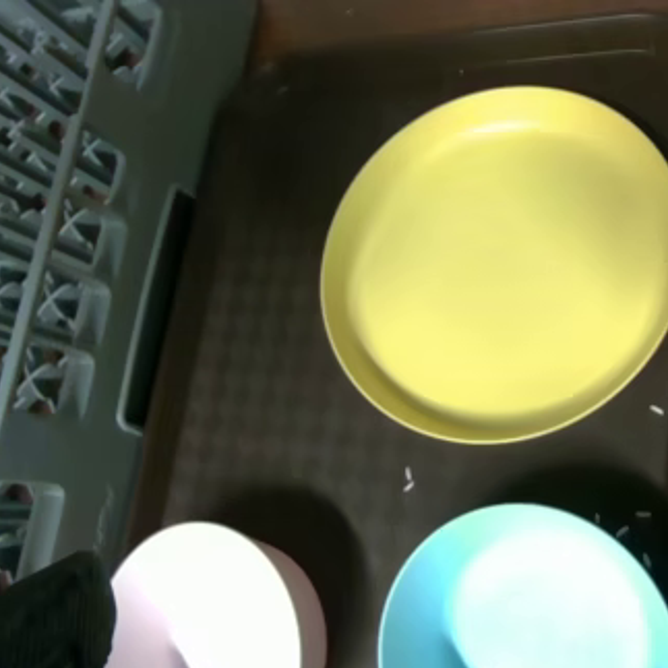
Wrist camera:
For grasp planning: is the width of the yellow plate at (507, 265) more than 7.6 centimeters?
yes
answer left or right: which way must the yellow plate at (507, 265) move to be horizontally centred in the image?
left
